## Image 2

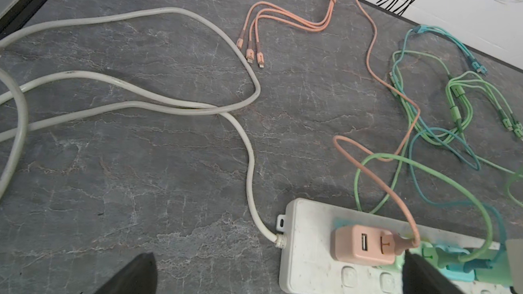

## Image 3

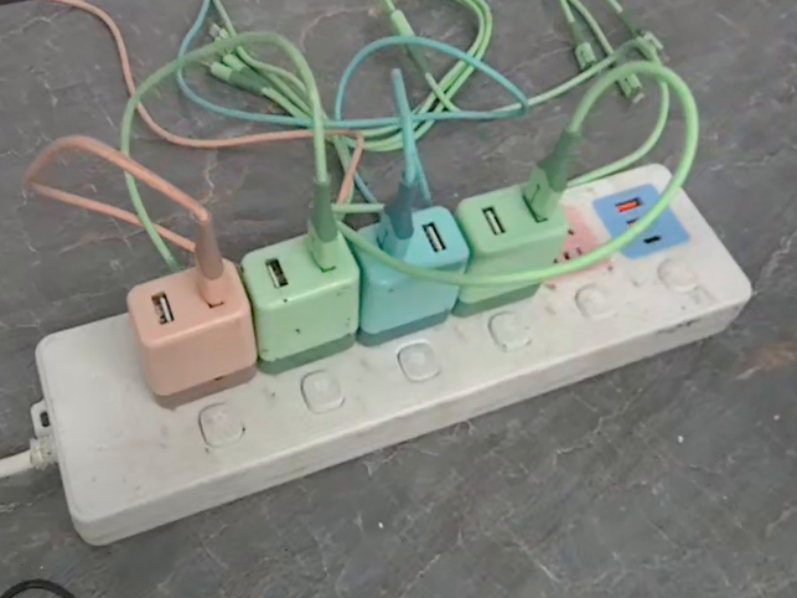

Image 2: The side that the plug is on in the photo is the right.
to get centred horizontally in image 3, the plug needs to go right.
